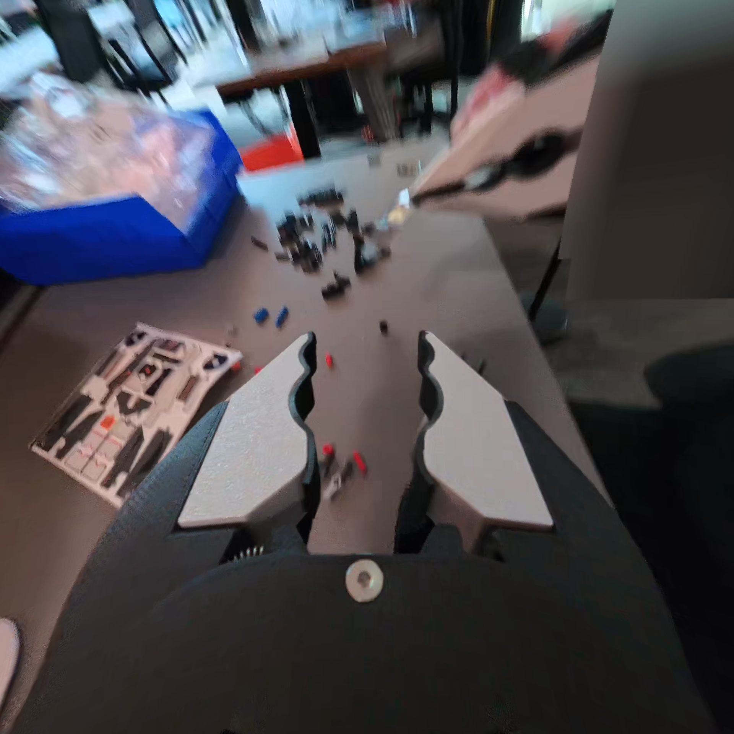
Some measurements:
Depth to the grey table at (397, 286), please.

approximately 315 millimetres

Depth to the blue bin at (119, 234), please.

approximately 340 millimetres

Depth to point (658, 555), please.

approximately 281 millimetres

Depth to point (135, 1), please.

approximately 2000 millimetres

Depth to point (525, 310), please.

approximately 1137 millimetres

Depth to point (159, 70), please.

approximately 2258 millimetres

From where this photo was taken, how far away is point (351, 313)?

approximately 306 millimetres

what is distance of point (590, 419) to the camera

approximately 392 millimetres

